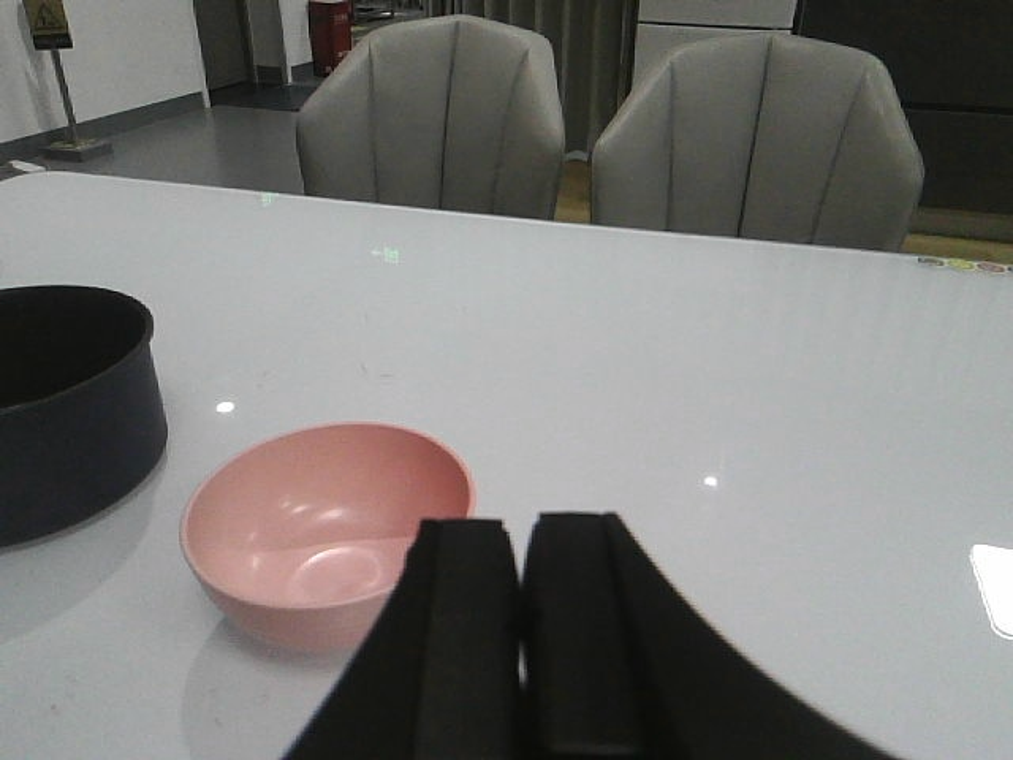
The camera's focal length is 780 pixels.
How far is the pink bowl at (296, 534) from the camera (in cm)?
39.5
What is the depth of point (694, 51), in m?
1.216
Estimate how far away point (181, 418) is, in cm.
52.9
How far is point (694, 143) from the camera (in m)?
1.229
